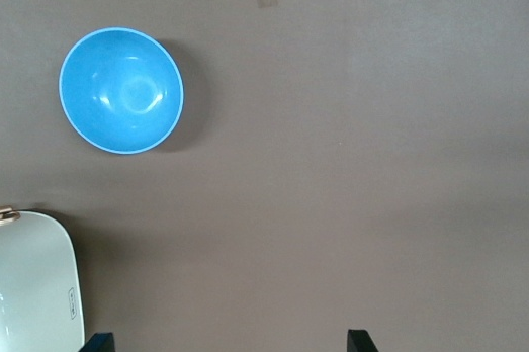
Query: Hey, how wide's the blue bowl @ (120, 84), in centimetres?
Result: 13.5 cm
Query: What's the depth of the white appliance @ (6, 304) in this frame, in centimetres?
Result: 38.2 cm
Query: What's the distance to the blue bowl @ (120, 84) from the camera position, in centimetres?
Result: 46.4 cm
